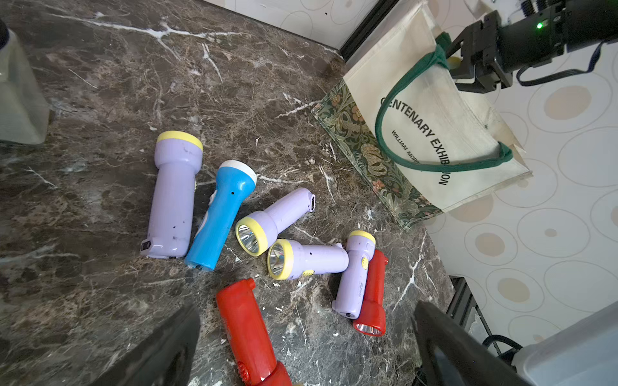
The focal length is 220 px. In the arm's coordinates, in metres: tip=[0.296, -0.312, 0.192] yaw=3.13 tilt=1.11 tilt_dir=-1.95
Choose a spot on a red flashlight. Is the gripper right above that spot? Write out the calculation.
Red flashlight: at (260, 370)
Where the gripper would land: (203, 320)
Gap right in the picture ≈ 0.051 m
Gap up in the picture ≈ -0.039 m
Picture right, in the arm's axes = (cos(yaw), sin(yaw)) = (cos(3.13), sin(3.13)) = (-1.000, 0.012)
Picture up, in the arm's axes = (-sin(yaw), cos(yaw)) = (-0.012, -1.000)
Move = gap right * picture right + gap up * picture up = 0.051 * (-1.000, 0.012) + (-0.039) * (-0.012, -1.000) = (-0.051, 0.040) m
Goal = tip + move = (0.296, -0.312) + (-0.051, 0.040) = (0.245, -0.272) m
Distance to move = sqrt((-0.051)^2 + 0.040^2) = 0.065 m
Lined up (within 0.02 m)? 0.065 >= 0.02, so no
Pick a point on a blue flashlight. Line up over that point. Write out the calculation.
Blue flashlight: at (237, 177)
Where the gripper would land: (203, 320)
Gap right in the picture ≈ -0.005 m, after correcting for the viewing angle (in raw pixels, the point is right of the landing spot)
Gap up in the picture ≈ 0.135 m
Picture right, in the arm's axes = (cos(yaw), sin(yaw)) = (cos(3.13), sin(3.13)) = (-1.000, 0.012)
Picture up, in the arm's axes = (-sin(yaw), cos(yaw)) = (-0.012, -1.000)
Move = gap right * picture right + gap up * picture up = -0.005 * (-1.000, 0.012) + 0.135 * (-0.012, -1.000) = (0.003, -0.135) m
Goal = tip + move = (0.296, -0.312) + (0.003, -0.135) = (0.299, -0.447) m
Distance to move = sqrt(0.003^2 + (-0.135)^2) = 0.135 m
Lined up already (within 0.02 m)? 0.135 >= 0.02, so no
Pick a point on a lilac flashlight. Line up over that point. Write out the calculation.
Lilac flashlight: at (179, 148)
Where the gripper would land: (203, 320)
Gap right in the picture ≈ -0.068 m
Gap up in the picture ≈ 0.145 m
Picture right, in the arm's axes = (cos(yaw), sin(yaw)) = (cos(3.13), sin(3.13)) = (-1.000, 0.012)
Picture up, in the arm's axes = (-sin(yaw), cos(yaw)) = (-0.012, -1.000)
Move = gap right * picture right + gap up * picture up = -0.068 * (-1.000, 0.012) + 0.145 * (-0.012, -1.000) = (0.066, -0.146) m
Goal = tip + move = (0.296, -0.312) + (0.066, -0.146) = (0.362, -0.458) m
Distance to move = sqrt(0.066^2 + (-0.146)^2) = 0.160 m
Lined up already (within 0.02 m)? 0.160 >= 0.02, so no
